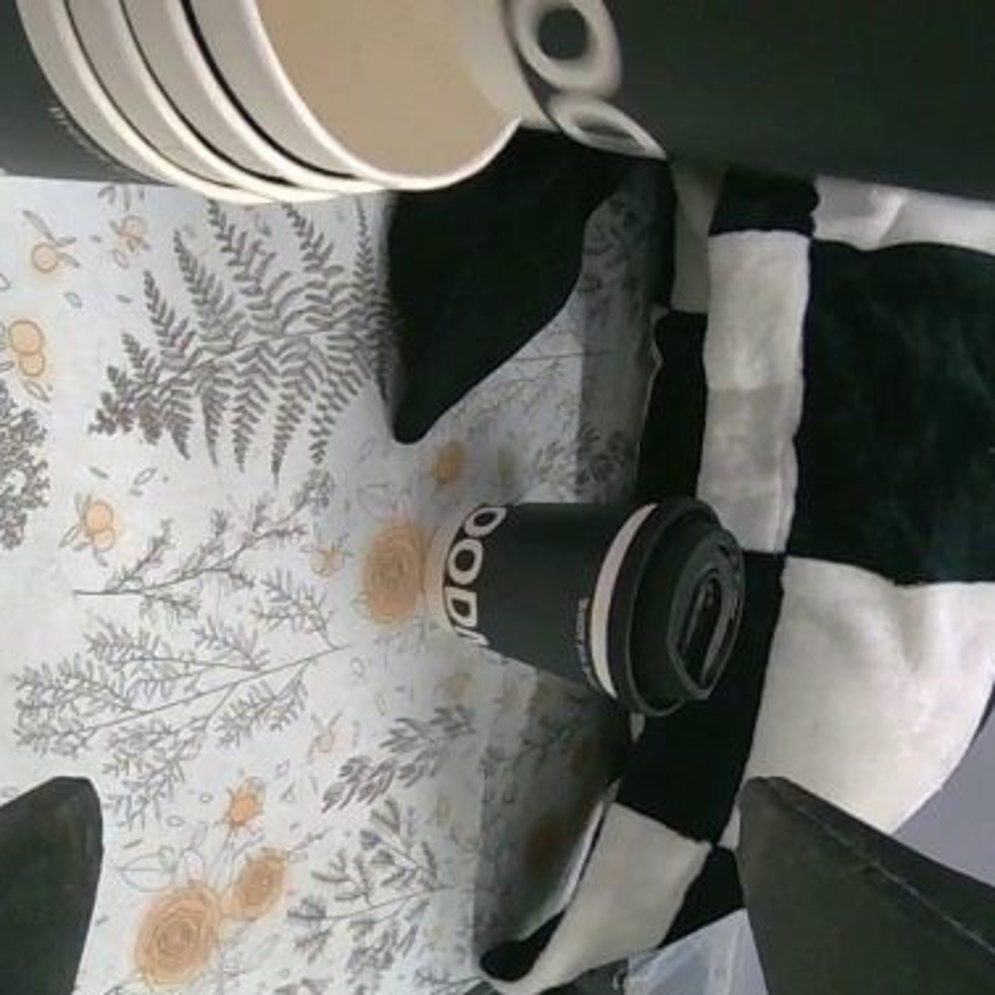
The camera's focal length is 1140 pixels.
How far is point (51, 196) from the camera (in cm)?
32.9
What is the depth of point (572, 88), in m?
0.18
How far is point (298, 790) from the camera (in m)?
0.47
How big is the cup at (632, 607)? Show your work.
Physical span ≈ 13.0 cm
Endpoints: (437, 615), (742, 603)
Span in pixels = √((742 - 437)² + (615 - 603)²) = 305 px
